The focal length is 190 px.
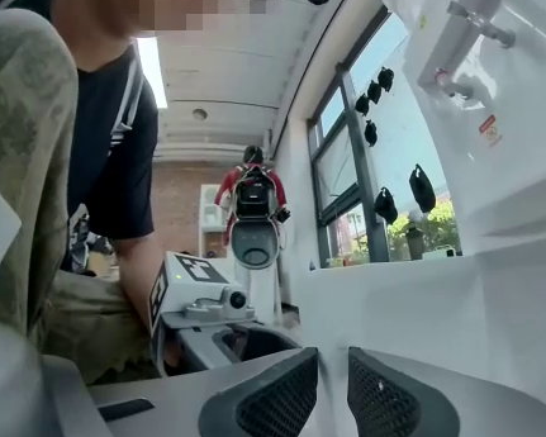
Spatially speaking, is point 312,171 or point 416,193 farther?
point 312,171

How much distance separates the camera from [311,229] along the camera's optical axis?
7.180ft

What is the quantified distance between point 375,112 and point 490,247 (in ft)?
5.12

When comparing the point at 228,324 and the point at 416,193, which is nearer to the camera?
the point at 228,324

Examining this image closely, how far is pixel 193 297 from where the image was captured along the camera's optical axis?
6.80 inches

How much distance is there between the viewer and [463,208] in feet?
0.65

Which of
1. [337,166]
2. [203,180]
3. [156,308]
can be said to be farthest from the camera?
[203,180]

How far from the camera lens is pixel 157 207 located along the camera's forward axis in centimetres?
316.2

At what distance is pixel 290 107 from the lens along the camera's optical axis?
2.65 metres

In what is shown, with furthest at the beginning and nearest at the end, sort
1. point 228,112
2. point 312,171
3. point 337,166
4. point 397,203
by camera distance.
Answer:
point 228,112, point 312,171, point 337,166, point 397,203

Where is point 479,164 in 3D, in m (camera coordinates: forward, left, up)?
(0.176, -0.283, 0.100)

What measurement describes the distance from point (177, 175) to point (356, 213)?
305.7 cm

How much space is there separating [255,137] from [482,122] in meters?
3.66

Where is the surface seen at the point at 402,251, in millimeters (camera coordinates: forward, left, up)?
(1006, -802, -186)

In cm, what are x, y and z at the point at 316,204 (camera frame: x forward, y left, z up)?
(227.3, -50.3, 17.5)

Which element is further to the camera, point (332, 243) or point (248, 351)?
point (332, 243)

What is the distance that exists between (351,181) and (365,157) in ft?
0.80

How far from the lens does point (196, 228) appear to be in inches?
122.46

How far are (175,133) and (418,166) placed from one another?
3617mm

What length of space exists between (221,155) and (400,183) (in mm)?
2993

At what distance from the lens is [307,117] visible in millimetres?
2685

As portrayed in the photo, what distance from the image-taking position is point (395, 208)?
108.9 cm

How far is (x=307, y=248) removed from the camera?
6.897 ft
